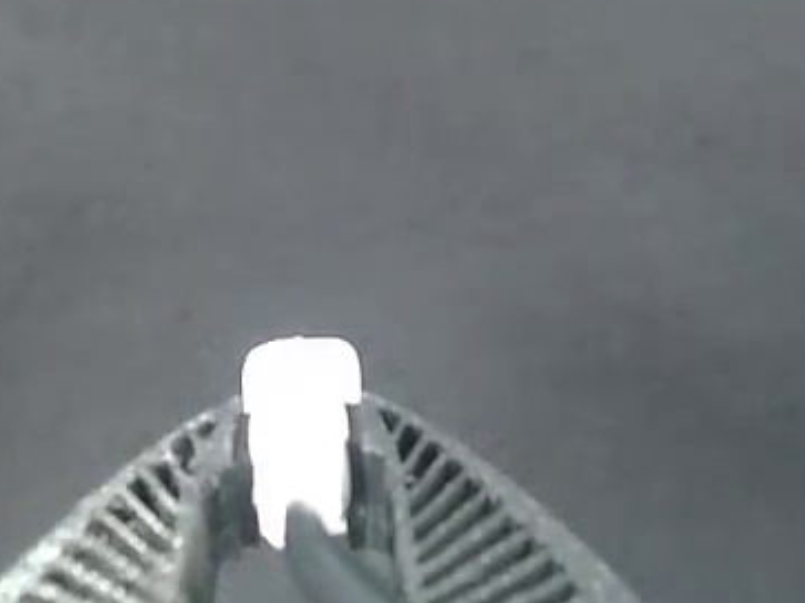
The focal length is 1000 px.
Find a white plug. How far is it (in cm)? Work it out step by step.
Pixel: (300, 391)
Edge pixels: (247, 442), (347, 442)
Size in pixels = 347 - 247 = 100 px
Physical size ≈ 1.2 cm
Distance from the camera = focal length × physical size / size in pixels = 1000 × 1.2 / 100 = 12.0 cm
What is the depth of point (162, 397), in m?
0.229
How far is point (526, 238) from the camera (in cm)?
24.5
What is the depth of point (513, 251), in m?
0.244
